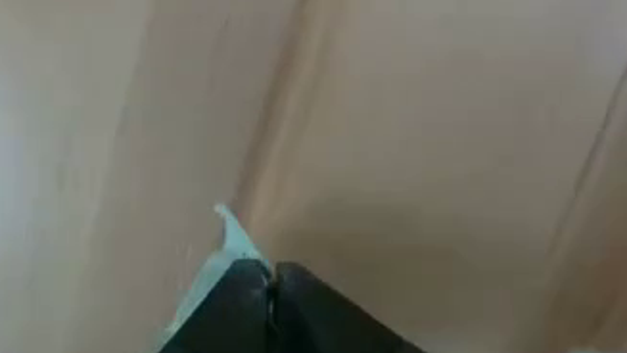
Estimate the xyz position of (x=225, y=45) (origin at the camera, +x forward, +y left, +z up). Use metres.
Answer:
(0.122, 0.018, 0.026)

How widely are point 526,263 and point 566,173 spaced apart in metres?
0.016

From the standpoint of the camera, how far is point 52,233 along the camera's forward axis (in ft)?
0.450

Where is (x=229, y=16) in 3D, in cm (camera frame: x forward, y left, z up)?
(12.1, 1.7, 3.1)

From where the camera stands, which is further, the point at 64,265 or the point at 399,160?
the point at 64,265

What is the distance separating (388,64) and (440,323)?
0.155 feet

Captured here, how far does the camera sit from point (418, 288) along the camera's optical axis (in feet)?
0.383

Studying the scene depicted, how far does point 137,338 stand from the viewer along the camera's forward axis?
0.134m

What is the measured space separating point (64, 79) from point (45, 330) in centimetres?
6.0

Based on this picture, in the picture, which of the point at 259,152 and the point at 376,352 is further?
the point at 259,152

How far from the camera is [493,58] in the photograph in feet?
0.359

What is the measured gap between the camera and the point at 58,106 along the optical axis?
0.133 m

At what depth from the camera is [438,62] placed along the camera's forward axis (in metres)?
0.112

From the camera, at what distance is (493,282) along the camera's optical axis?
0.372ft

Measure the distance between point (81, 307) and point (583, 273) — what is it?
0.334 feet

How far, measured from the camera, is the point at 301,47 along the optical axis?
11.8cm

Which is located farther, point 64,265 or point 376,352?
point 64,265

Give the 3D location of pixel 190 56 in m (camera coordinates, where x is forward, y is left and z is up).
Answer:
(0.124, 0.025, 0.024)

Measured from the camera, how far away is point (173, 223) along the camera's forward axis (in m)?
0.129

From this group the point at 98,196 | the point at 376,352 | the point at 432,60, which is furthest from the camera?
the point at 98,196

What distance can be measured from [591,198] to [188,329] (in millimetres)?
69

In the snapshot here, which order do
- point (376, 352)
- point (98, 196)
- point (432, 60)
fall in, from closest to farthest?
point (376, 352), point (432, 60), point (98, 196)
